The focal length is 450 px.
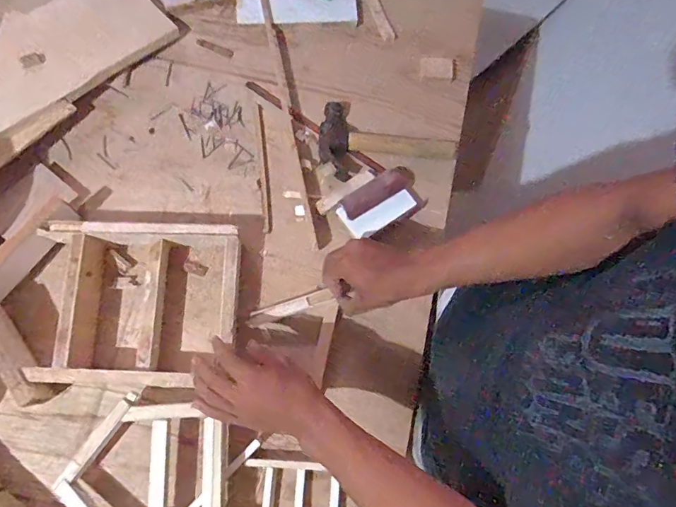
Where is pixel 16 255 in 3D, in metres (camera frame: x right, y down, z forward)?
(-0.463, 0.003, 0.654)

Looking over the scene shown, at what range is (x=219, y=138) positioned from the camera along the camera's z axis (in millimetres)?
737

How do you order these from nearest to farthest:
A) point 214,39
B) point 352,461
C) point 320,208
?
point 352,461
point 320,208
point 214,39

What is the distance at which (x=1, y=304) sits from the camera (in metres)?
0.634

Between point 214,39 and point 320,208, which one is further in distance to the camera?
point 214,39

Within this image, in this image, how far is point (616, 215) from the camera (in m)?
0.463

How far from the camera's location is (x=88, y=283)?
0.641m

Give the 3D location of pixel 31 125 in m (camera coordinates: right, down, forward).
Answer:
(-0.460, -0.192, 0.682)

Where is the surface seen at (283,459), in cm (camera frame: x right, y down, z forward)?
(-7.2, 27.7, 60.4)

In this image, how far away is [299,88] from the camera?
2.527 ft

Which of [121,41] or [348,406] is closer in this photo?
[348,406]

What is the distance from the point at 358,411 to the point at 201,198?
40.2 cm

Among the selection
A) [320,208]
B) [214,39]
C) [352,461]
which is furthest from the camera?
[214,39]

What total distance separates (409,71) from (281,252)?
0.406 meters

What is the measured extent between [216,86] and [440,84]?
1.289ft

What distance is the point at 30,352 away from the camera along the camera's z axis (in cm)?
64.1

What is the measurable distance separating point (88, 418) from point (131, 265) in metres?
0.217

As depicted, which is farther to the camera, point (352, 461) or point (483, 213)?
point (483, 213)

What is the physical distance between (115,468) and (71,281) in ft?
0.843

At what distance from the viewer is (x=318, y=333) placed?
66.3 centimetres

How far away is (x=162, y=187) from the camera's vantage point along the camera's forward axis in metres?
0.714

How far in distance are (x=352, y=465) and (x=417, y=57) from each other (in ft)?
2.234

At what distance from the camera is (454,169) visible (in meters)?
0.739
